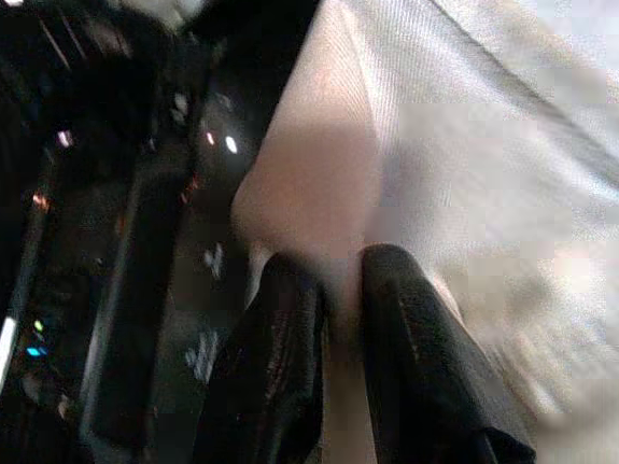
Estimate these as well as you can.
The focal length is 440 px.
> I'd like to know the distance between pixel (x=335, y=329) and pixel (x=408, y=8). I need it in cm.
About 7.6cm.
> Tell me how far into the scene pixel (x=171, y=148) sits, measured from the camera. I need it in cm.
About 34.5cm.
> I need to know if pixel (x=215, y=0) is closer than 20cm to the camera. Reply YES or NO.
NO
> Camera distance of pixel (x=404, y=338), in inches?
Somewhere near 2.6in.
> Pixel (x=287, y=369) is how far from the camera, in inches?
2.4in or so.
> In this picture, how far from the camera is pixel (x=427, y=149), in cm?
About 10.4cm.
